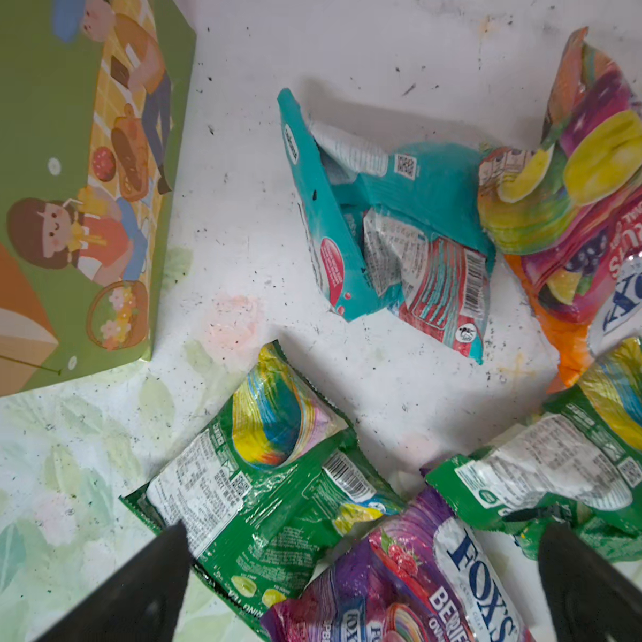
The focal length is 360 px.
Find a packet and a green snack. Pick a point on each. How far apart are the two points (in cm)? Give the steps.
Packet: pixel (273, 482), depth ≈ 21.3 cm
Green snack: pixel (590, 466), depth ≈ 19.2 cm
Gap across the image ≈ 17.5 cm
Depth gap = 21.3 - 19.2 = 2.1 cm
Straight-line distance = sqrt(gap across the image^2 + depth gap^2) = sqrt(17.5^2 + 2.1^2) = 17.6 cm
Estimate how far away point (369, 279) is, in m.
0.178
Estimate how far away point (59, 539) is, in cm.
26.9
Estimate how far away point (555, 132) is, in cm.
16.0
